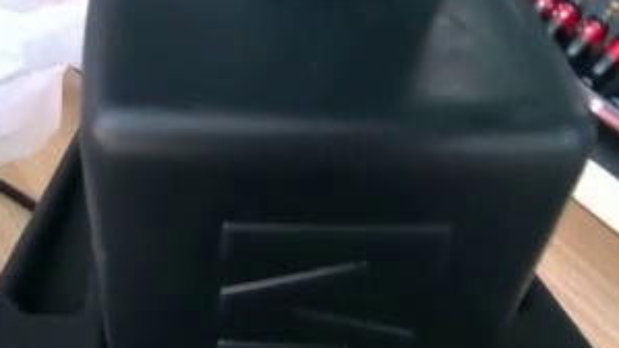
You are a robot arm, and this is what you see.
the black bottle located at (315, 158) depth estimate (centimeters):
5.0
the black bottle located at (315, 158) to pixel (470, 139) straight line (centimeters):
1.2
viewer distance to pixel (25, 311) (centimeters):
7.4
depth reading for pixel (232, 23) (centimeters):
5.5
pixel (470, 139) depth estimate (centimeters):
5.3
